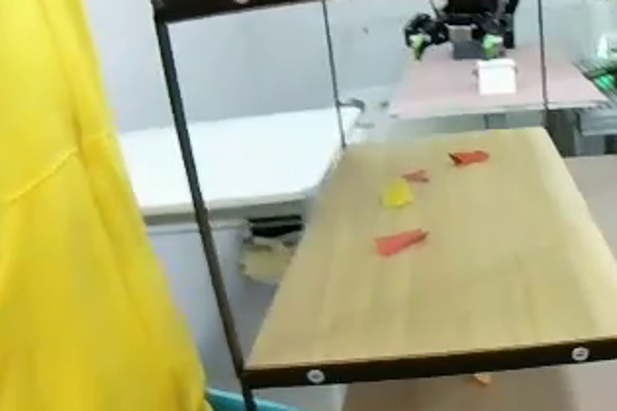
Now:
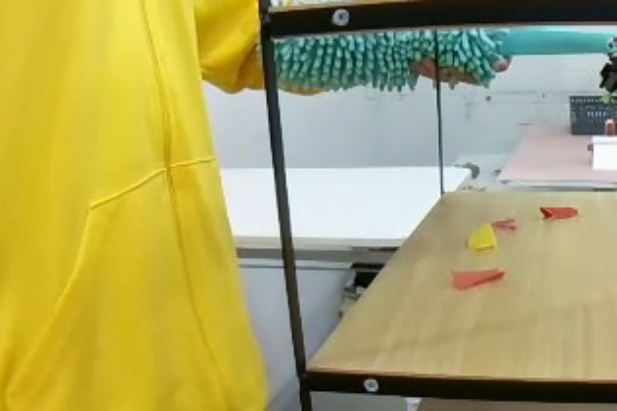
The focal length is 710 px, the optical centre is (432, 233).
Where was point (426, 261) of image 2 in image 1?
[344, 226]
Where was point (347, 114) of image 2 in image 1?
[226, 63]
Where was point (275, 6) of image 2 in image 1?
out of view
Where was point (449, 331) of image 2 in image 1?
[384, 306]
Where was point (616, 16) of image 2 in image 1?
out of view
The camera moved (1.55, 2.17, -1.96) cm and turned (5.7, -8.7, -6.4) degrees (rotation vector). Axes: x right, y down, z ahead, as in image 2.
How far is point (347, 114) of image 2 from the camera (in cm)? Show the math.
Match in image 1: (226, 63)
Lens distortion: too large to triangulate
Depth ≈ 324.9 cm
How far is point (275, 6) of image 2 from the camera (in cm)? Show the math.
Match in image 1: out of view, so can't triangulate
Depth ≈ 30.7 cm
